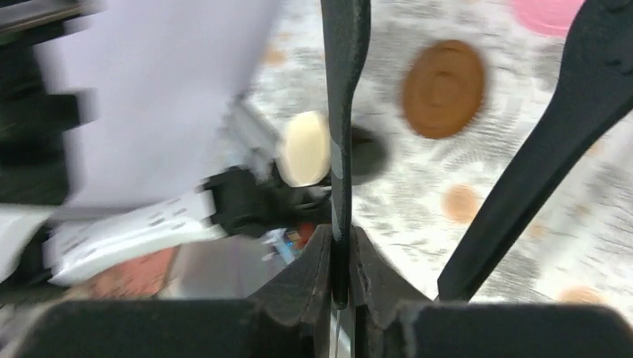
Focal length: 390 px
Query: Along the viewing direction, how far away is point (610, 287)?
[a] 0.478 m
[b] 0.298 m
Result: [b]
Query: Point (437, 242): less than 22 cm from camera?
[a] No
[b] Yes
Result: [a]
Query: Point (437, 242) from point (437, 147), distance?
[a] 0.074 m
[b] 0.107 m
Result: [b]
